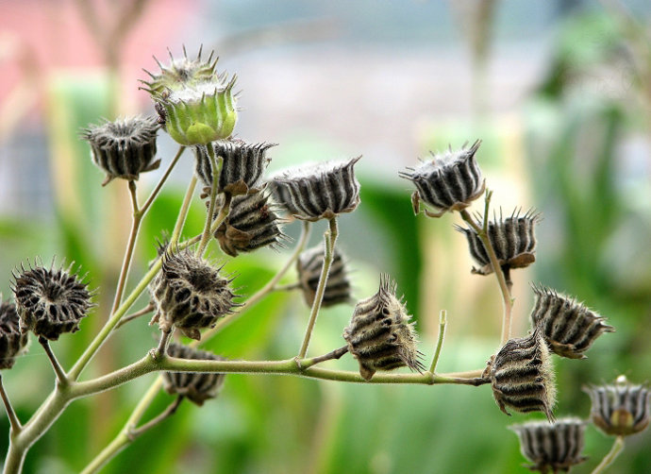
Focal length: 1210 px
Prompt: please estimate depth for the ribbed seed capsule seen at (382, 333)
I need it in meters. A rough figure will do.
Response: 0.26

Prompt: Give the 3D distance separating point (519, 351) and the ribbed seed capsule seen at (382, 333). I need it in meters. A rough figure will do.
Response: 0.03

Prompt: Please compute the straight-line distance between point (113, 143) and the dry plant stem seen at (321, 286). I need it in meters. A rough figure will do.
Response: 0.06

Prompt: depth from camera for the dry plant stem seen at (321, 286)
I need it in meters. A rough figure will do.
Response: 0.28

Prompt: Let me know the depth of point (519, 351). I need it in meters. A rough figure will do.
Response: 0.26

